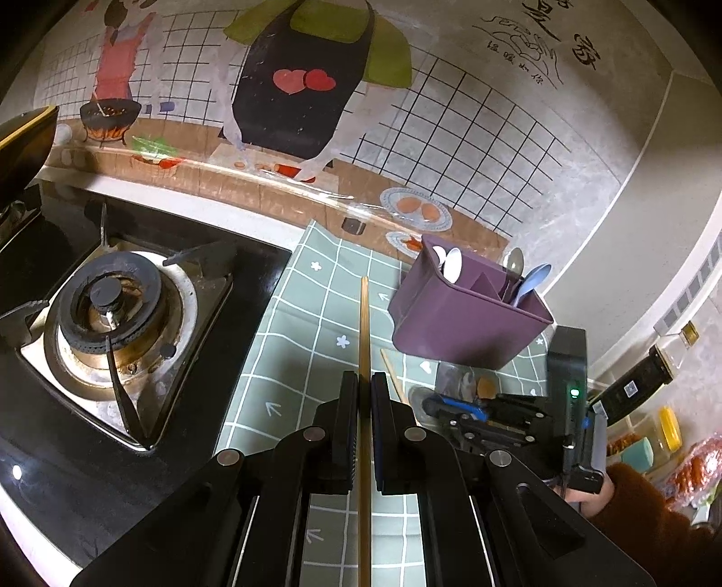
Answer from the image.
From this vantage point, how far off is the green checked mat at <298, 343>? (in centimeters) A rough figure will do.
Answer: 26
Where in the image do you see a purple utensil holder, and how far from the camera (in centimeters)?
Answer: <465, 316>, 27 centimeters
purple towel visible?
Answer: no
